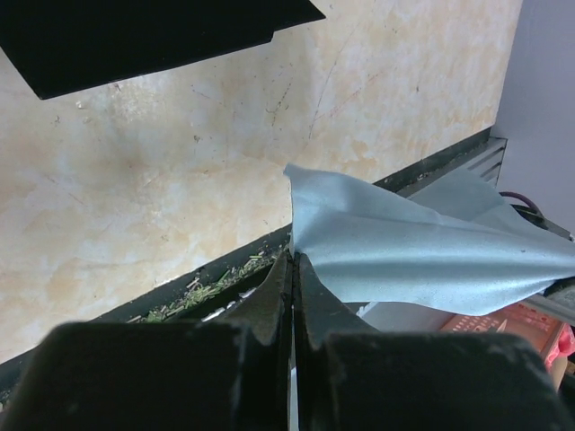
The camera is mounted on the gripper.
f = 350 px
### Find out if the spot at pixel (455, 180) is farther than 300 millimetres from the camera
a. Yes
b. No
b

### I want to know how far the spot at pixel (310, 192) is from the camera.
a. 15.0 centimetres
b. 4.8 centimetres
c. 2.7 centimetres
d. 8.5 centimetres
a

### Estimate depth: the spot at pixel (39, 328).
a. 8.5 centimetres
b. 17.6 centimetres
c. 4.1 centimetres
b

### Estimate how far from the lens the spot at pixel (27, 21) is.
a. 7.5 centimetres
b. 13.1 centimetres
b

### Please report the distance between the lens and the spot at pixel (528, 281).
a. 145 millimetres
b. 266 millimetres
a

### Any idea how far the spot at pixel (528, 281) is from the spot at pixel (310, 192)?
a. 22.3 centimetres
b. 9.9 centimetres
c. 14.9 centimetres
b

